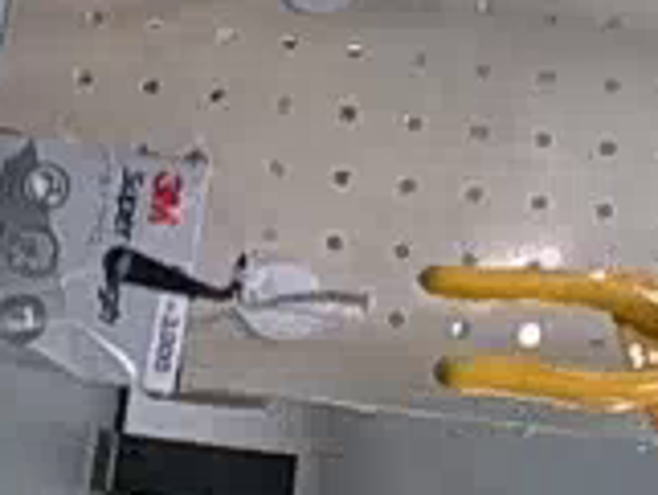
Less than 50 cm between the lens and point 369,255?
yep
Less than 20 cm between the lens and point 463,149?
nope
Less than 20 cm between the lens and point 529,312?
nope
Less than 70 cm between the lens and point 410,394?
yep
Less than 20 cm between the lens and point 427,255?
nope
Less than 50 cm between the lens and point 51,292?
yep
